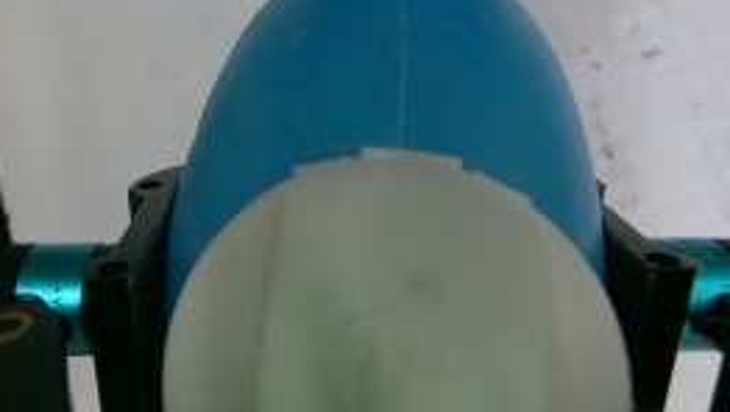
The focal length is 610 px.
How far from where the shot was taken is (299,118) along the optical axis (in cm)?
7.5

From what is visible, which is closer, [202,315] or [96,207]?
[202,315]

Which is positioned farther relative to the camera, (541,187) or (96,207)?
(96,207)

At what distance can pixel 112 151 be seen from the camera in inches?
10.14

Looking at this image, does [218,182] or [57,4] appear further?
[57,4]

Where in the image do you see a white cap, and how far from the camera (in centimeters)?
(394, 366), 5.6 centimeters

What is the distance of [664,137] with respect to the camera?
26.9 centimetres

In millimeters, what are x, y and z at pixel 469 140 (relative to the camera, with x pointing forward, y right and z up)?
(76, 12, 8)

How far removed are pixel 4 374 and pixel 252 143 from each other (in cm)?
3.8

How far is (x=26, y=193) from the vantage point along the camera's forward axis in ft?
0.841

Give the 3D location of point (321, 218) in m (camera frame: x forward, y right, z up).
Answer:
(0.062, -0.005, -0.001)

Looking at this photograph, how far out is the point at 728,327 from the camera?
3.03 inches

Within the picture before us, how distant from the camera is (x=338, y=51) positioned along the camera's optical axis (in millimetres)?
80

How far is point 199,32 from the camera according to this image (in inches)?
10.14

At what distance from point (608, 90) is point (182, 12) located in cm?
18.7

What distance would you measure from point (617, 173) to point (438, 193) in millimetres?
226

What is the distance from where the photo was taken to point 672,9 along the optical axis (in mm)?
268
